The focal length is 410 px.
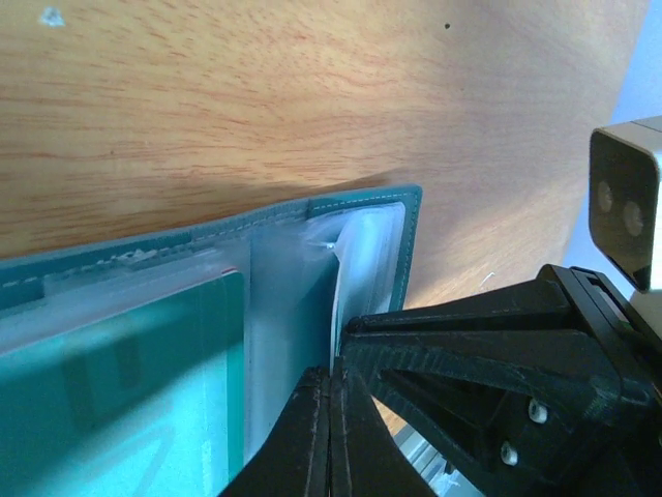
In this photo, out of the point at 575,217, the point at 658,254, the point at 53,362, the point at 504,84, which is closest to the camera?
the point at 53,362

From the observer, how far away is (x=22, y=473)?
72mm

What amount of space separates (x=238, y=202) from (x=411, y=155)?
87mm

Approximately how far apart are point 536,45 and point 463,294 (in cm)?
16.0

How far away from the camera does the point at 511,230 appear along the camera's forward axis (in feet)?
1.06

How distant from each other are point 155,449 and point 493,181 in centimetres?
23.2

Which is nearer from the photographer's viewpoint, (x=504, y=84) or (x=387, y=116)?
(x=387, y=116)

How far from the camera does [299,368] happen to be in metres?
0.13

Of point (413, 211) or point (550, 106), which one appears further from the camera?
point (550, 106)

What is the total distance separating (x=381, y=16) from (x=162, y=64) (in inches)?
2.98

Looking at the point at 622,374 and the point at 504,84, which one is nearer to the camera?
the point at 622,374

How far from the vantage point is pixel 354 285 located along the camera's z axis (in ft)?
0.47

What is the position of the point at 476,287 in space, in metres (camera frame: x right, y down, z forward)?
(0.108, 0.030, 0.295)

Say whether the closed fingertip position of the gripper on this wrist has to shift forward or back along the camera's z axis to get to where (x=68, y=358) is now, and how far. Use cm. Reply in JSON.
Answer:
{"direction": "back", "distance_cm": 2.4}

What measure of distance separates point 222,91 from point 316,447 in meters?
0.08

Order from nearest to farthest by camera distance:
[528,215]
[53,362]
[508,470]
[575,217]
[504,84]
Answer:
[53,362] → [508,470] → [504,84] → [528,215] → [575,217]

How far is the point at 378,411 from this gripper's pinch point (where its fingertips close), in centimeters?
2.6

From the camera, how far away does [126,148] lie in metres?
0.08

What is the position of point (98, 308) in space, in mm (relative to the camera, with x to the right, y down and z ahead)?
(-43, 12, 76)

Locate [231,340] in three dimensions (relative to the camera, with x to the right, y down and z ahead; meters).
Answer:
(-0.025, 0.024, 0.104)

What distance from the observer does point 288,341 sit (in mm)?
126

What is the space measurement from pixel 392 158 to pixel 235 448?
0.371 feet

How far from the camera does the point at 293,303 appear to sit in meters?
0.12

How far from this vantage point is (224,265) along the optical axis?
3.91 inches

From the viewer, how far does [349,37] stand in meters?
0.12

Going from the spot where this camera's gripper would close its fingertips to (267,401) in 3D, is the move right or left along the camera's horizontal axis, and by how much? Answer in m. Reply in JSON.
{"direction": "left", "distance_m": 0.020}

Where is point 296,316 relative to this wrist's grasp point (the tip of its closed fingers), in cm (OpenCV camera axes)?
(-1.0, -1.2, 3.0)
